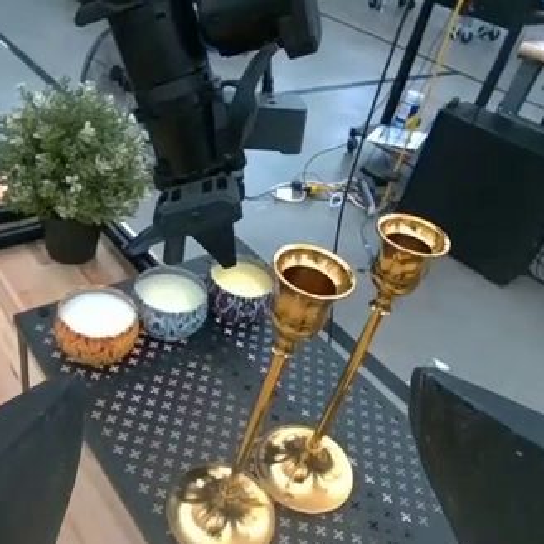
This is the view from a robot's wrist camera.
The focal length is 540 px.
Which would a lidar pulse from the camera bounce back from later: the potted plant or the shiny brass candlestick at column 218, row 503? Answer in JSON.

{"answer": "the potted plant"}

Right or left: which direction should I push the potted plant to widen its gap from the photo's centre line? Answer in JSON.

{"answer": "left"}

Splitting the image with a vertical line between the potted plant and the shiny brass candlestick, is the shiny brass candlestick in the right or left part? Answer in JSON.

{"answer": "right"}

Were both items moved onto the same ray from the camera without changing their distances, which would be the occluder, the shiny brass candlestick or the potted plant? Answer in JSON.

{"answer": "the shiny brass candlestick"}

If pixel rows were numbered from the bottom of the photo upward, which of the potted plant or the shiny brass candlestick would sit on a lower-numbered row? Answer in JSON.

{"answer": "the shiny brass candlestick"}

